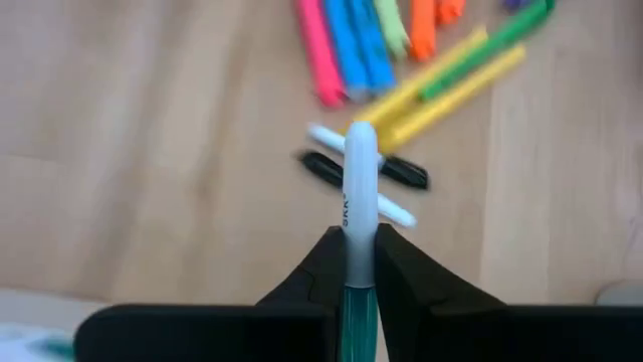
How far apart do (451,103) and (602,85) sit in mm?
122

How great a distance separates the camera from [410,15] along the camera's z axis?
0.247m

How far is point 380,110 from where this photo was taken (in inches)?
8.97

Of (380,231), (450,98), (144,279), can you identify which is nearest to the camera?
(380,231)

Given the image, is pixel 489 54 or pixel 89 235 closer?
pixel 89 235

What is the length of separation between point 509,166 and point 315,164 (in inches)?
5.45

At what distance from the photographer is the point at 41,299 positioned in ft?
0.654

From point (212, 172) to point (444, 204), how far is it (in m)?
0.161

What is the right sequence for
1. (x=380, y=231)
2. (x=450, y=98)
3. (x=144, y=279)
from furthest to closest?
1. (x=450, y=98)
2. (x=144, y=279)
3. (x=380, y=231)

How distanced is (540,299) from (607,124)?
0.140 meters

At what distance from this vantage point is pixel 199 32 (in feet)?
0.791

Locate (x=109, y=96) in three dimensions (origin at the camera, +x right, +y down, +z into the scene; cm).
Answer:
(-15.1, -6.2, 22.9)

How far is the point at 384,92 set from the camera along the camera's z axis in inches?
9.21

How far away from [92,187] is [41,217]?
0.121 ft

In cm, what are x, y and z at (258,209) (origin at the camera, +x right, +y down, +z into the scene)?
(-4.2, 1.8, 21.9)

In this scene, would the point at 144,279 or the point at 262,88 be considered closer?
the point at 144,279

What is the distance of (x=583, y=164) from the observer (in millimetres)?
233

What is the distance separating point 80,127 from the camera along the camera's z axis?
225 millimetres

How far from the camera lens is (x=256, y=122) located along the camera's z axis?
230mm

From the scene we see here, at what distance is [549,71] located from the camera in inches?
9.69

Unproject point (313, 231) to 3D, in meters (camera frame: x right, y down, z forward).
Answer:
(-0.005, 0.032, 0.218)

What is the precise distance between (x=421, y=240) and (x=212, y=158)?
15.3 centimetres
